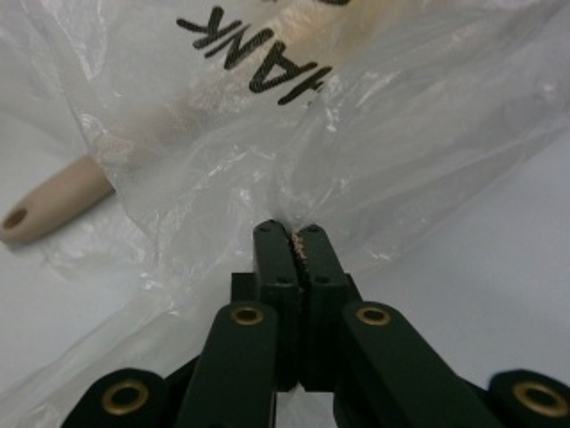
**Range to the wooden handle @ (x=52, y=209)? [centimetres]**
17.9

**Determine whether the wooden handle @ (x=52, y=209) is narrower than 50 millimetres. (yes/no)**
yes

